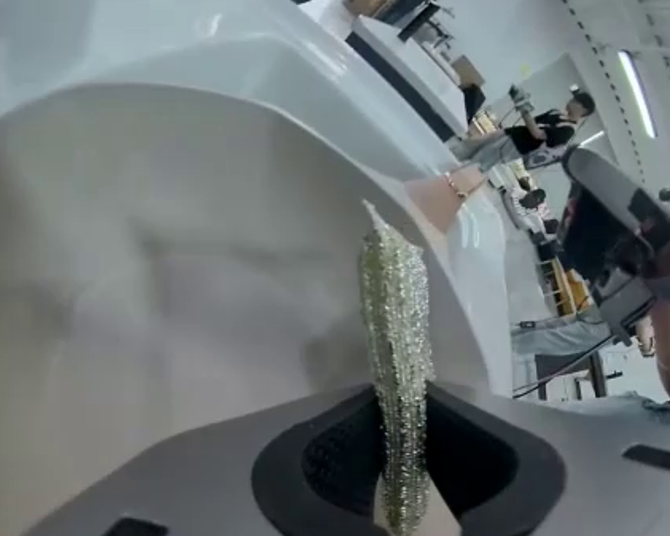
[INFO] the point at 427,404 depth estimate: 8.0 cm
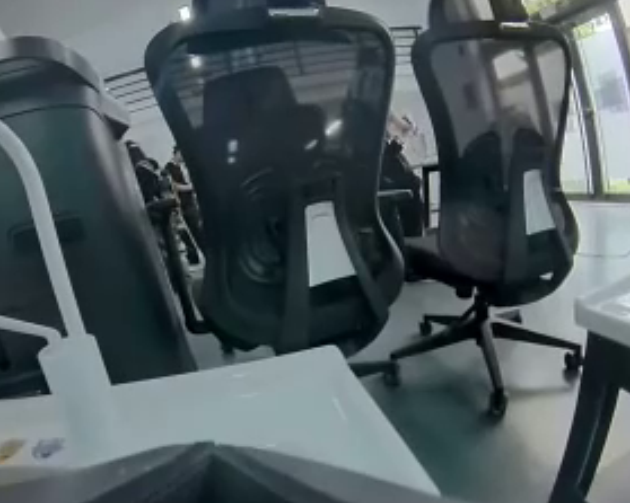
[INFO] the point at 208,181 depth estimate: 63.1 cm
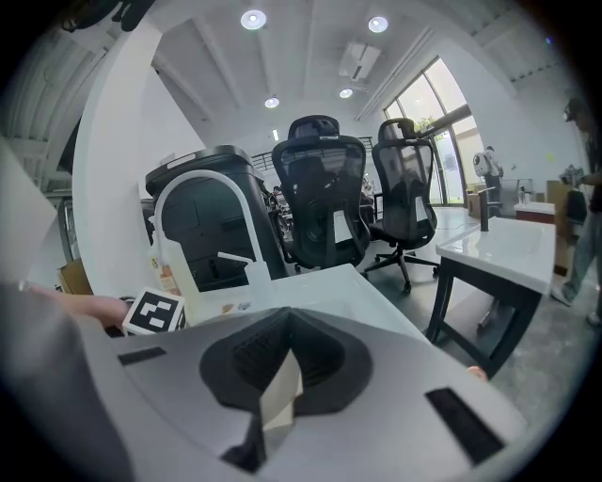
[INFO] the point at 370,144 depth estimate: 472.8 cm
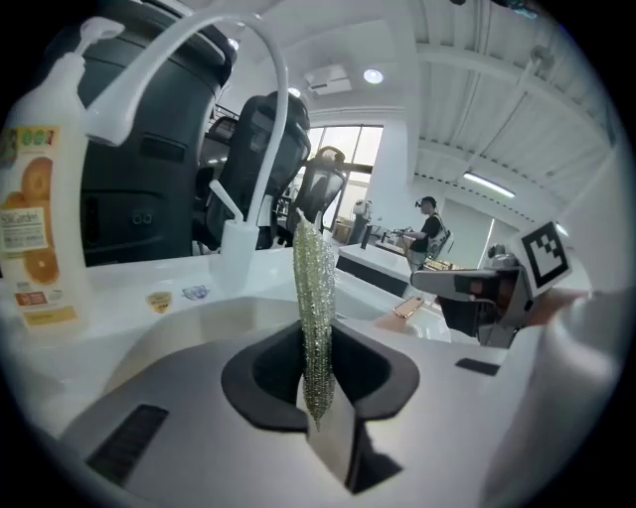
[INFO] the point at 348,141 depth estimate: 457.5 cm
